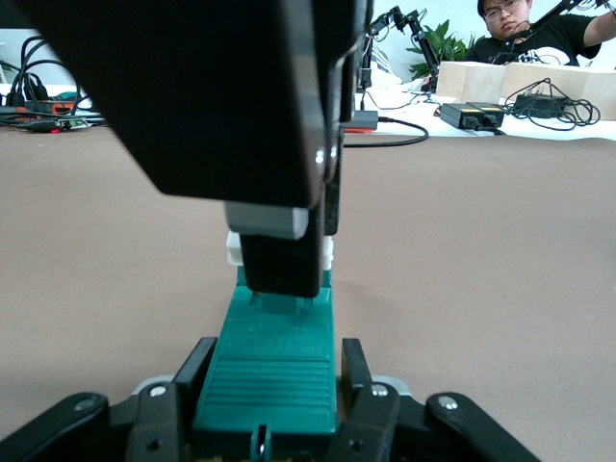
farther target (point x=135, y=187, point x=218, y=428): Point x=135, y=187.
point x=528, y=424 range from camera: 14.2 centimeters.
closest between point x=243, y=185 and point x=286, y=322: Point x=243, y=185.
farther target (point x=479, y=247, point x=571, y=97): Point x=571, y=97.
